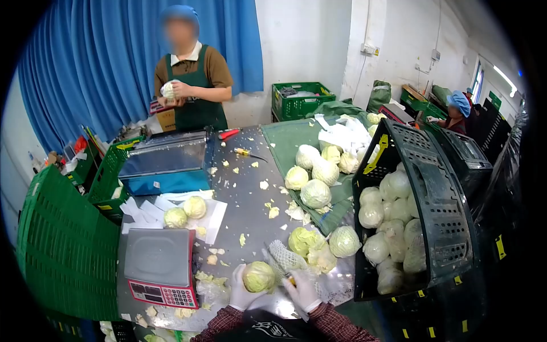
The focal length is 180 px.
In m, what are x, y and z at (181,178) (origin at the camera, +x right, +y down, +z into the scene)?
(-0.398, 0.068, 0.757)

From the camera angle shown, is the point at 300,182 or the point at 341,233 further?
the point at 300,182

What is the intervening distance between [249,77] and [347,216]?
4.779 feet

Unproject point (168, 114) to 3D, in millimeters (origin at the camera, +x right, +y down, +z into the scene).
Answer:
(-858, -441, 1330)

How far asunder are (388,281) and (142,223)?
3.265 feet

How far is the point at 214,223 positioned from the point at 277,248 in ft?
0.95

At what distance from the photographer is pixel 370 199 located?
667 millimetres

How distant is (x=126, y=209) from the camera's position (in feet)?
2.14

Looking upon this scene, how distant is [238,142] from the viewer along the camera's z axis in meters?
1.02

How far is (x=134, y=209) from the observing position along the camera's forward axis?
2.180 feet

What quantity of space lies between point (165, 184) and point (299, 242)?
0.66 m

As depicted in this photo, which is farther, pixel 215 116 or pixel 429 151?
pixel 215 116

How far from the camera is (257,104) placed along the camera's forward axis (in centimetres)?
185.8

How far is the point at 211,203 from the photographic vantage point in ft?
2.43

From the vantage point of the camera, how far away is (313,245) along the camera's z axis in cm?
61.0

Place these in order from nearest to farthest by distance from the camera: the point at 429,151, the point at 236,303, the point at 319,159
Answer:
the point at 236,303 → the point at 429,151 → the point at 319,159

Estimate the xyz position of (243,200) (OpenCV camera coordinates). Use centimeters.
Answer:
(-10.2, 16.1, 76.2)

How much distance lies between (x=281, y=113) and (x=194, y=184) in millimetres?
1138

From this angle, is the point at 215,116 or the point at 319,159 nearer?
the point at 319,159

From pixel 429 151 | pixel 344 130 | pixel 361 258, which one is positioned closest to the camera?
pixel 429 151

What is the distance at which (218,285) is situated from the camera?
0.47m

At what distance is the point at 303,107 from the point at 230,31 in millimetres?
993

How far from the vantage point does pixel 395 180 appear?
501 millimetres
